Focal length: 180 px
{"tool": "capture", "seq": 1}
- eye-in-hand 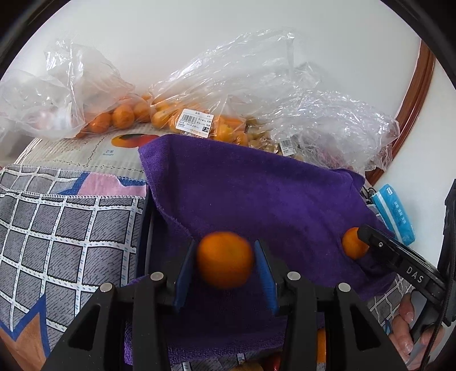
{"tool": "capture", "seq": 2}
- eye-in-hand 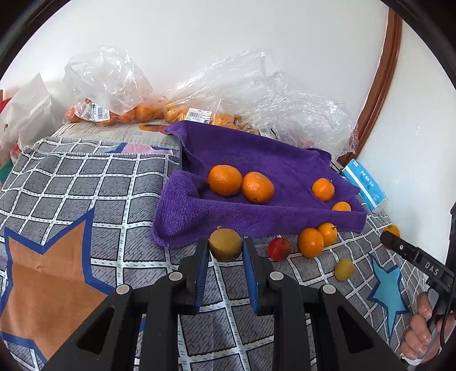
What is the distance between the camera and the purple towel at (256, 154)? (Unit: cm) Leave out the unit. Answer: 33.7
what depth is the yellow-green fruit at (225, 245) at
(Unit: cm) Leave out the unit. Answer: 11.0
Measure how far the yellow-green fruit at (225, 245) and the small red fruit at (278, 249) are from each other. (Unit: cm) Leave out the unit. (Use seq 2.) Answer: 7.7
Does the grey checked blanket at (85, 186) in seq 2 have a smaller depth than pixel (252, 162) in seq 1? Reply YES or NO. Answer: YES
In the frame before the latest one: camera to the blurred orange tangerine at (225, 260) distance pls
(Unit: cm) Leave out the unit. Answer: 9.4
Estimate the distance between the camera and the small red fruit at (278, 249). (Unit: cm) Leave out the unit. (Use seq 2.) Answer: 16.2
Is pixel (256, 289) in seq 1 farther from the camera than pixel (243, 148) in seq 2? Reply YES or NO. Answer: NO
